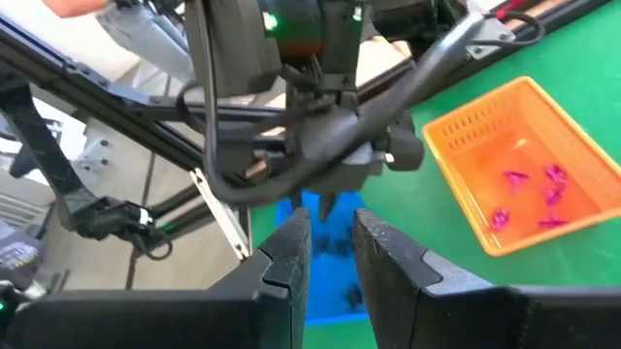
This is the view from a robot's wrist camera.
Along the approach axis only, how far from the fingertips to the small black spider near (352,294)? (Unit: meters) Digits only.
0.192
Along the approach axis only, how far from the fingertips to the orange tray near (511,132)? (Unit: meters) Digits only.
0.243
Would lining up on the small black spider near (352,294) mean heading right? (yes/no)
yes
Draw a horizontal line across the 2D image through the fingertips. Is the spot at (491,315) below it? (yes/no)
yes
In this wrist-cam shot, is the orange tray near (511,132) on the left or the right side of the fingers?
right
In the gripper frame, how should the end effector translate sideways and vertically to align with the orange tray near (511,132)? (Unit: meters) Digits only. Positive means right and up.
0.212, -0.022
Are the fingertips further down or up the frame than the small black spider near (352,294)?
up
